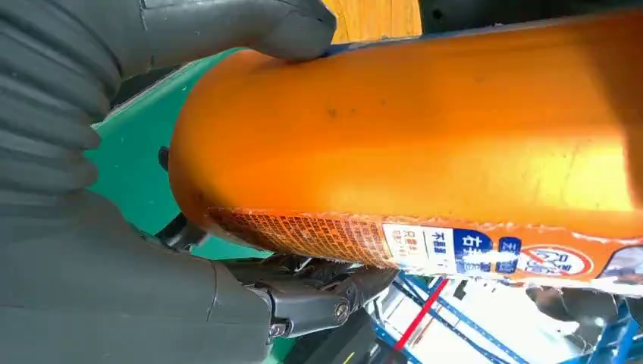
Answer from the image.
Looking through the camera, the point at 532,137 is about 3 in away.
